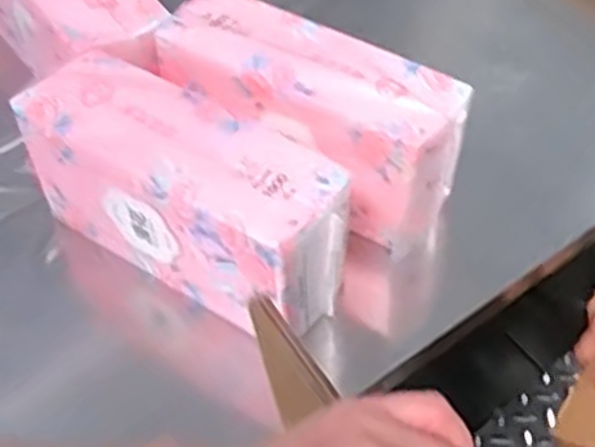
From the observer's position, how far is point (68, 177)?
64.5 cm

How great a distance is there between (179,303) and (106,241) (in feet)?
0.248

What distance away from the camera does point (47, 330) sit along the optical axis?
0.818m

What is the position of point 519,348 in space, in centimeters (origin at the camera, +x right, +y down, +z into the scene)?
(37.2, 20.9, 139.0)

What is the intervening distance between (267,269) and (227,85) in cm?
18.4

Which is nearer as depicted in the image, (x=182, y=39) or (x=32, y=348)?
(x=182, y=39)

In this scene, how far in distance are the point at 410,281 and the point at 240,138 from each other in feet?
0.741

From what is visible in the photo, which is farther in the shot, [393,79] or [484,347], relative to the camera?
[484,347]

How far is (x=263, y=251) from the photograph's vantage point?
55.7cm

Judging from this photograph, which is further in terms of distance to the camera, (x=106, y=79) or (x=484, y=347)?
(x=484, y=347)

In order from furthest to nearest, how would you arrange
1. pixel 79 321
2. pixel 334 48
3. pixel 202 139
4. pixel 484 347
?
pixel 484 347 → pixel 79 321 → pixel 334 48 → pixel 202 139

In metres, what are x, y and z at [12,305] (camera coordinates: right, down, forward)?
(-0.253, 0.072, 0.779)

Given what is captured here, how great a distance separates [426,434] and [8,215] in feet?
1.524

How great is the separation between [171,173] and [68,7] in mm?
224

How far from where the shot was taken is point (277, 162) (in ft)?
1.928

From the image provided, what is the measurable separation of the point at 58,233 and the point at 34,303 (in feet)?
0.316

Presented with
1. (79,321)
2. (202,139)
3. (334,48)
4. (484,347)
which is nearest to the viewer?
(202,139)

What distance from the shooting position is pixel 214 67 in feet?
2.223

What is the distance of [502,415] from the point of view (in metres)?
0.970

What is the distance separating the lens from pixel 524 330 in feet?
4.509

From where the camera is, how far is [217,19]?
2.318 feet

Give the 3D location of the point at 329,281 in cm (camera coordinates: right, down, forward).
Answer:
(2.4, 4.2, 62.1)

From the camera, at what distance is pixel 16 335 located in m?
0.807
